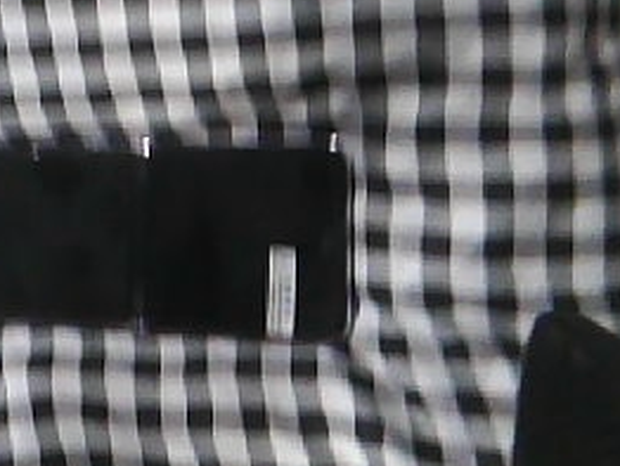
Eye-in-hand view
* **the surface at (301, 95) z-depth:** 42.5 centimetres.
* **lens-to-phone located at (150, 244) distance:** 44.5 centimetres.
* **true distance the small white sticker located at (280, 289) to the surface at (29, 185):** 11.0 centimetres.
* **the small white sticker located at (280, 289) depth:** 43.4 centimetres.
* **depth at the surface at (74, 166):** 45.2 centimetres.
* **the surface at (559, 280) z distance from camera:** 42.2 centimetres.
